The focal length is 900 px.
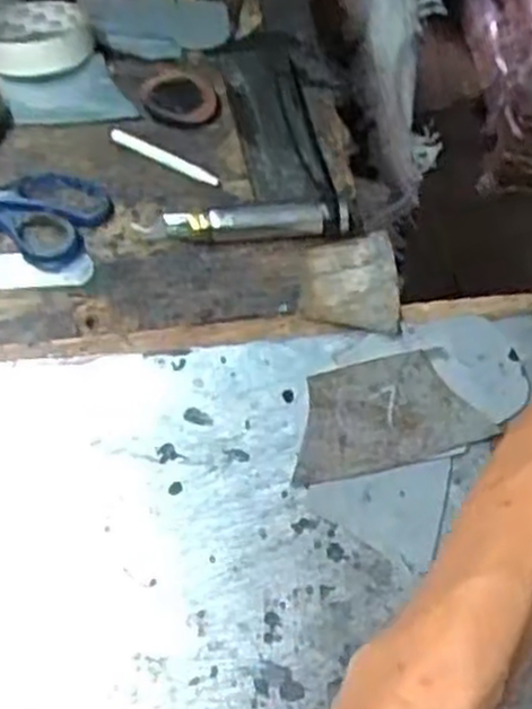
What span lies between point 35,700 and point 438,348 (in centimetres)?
28.8

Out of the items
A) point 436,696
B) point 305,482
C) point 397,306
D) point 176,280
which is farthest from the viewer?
point 176,280

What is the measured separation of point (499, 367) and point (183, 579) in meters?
0.215

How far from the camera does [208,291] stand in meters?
0.591

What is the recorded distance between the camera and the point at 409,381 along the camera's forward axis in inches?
20.14

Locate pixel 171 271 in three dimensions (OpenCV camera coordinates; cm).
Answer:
(-6.2, -5.4, 59.8)

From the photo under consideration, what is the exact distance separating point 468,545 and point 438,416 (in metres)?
0.177

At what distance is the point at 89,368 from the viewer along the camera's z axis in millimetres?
534

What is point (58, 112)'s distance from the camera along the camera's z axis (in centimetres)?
67.3

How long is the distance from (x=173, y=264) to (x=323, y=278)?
101mm

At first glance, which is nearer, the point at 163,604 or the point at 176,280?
the point at 163,604

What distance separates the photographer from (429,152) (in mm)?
1021

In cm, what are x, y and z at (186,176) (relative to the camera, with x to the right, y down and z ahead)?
(-5.5, -12.4, 63.9)

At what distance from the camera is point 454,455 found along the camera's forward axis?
0.488 m

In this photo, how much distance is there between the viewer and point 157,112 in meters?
0.667

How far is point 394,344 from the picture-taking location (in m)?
0.524

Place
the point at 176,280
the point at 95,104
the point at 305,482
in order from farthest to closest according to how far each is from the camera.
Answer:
the point at 95,104 > the point at 176,280 > the point at 305,482

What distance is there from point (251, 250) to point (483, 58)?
163.0 cm

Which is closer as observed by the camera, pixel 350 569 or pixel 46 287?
pixel 350 569

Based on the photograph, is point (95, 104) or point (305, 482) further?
point (95, 104)

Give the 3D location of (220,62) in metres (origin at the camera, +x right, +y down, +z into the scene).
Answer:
(-0.034, -0.220, 0.692)

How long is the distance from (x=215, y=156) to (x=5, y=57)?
177 mm

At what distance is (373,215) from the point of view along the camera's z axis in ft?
3.253
